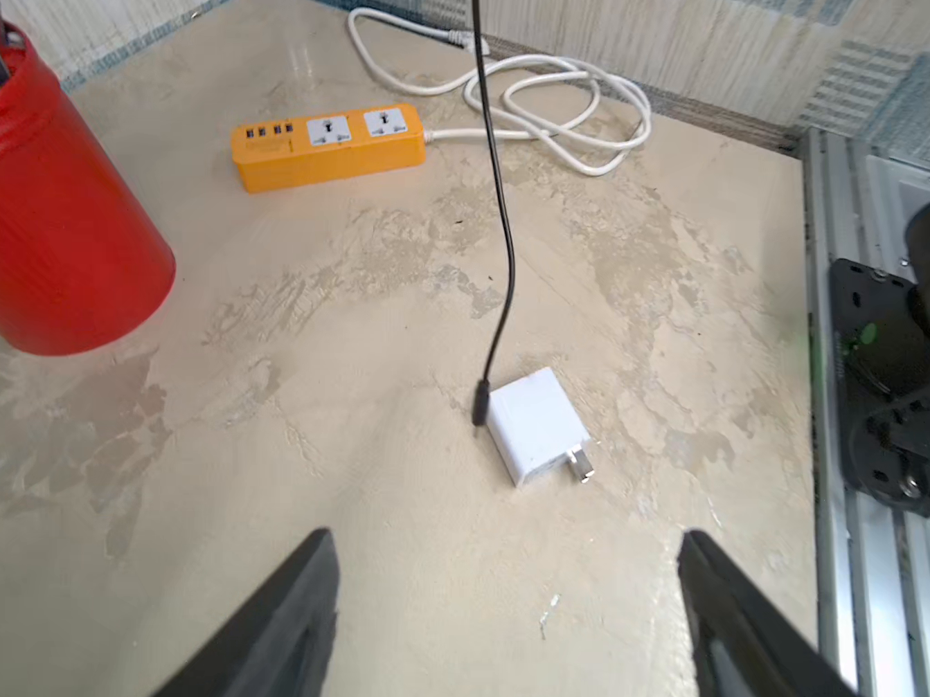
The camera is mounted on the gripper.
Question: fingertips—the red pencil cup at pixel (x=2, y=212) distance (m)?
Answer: 0.299 metres

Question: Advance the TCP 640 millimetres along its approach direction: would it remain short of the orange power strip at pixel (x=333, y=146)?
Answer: No

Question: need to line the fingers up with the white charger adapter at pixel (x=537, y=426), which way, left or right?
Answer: Right

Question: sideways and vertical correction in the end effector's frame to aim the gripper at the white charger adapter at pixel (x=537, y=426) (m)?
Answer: Right: 0.013 metres / down: 0.107 metres

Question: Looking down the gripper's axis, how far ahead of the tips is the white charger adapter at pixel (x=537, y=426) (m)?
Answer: 0.153 metres

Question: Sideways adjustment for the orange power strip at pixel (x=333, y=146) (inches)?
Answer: Left: 6.2 inches

